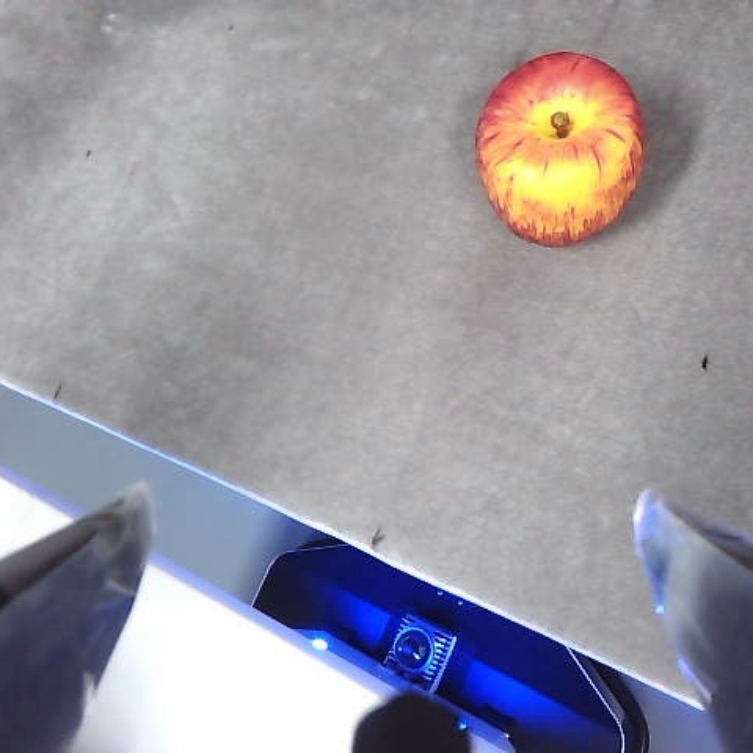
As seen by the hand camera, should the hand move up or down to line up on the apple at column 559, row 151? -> Up.
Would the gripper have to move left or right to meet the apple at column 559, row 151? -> Right.
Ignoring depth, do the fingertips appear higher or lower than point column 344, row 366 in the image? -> Lower.
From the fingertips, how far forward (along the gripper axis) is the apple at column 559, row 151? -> 6.8 inches.
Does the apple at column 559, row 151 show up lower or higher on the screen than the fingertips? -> Higher.
